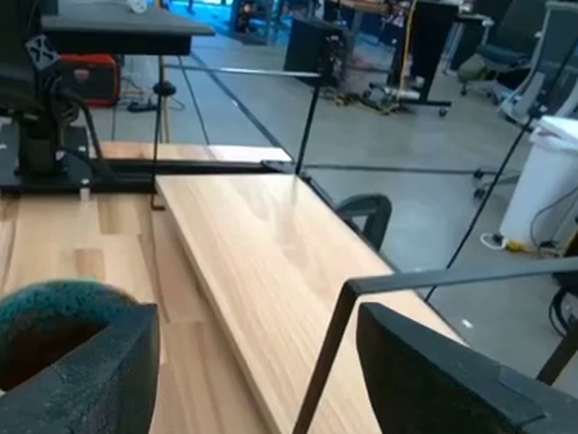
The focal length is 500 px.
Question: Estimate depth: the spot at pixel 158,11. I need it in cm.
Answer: 112.8 cm

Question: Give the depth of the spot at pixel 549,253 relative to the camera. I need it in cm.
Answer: 274.6 cm

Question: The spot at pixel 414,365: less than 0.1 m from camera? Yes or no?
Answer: Yes

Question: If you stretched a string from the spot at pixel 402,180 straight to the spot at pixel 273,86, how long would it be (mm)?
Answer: 1868 mm

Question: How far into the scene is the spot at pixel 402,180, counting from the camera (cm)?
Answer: 326.6 cm

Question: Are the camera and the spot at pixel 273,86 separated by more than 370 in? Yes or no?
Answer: No

